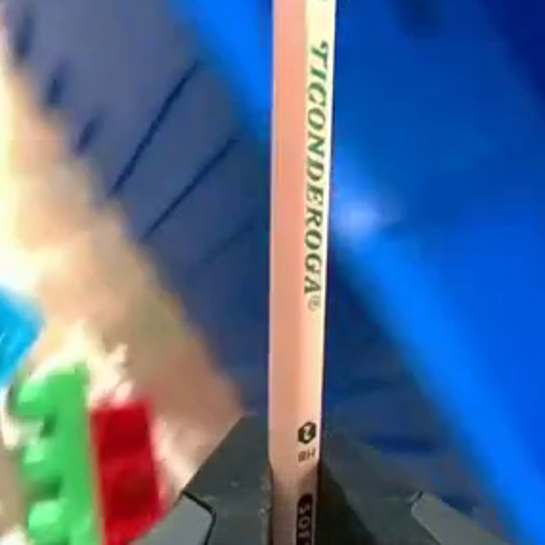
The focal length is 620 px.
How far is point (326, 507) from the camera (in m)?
0.08
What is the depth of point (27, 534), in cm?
32.1
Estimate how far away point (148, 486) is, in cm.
33.0
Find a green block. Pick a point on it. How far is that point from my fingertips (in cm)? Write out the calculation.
Where the fingertips would meet: at (289, 444), depth ≈ 11.0 cm
Green block: at (46, 404), depth ≈ 32.4 cm
Ahead = object depth - fingertip depth = 32.4 - 11.0 = 21.4 cm
Right of the fingertips ≈ -10.7 cm
Down from the fingertips ≈ 1.7 cm
Straight-line distance = √(ahead² + right² + down²) = √(21.4² + (-10.7)² + 1.7²) = 24.0 cm
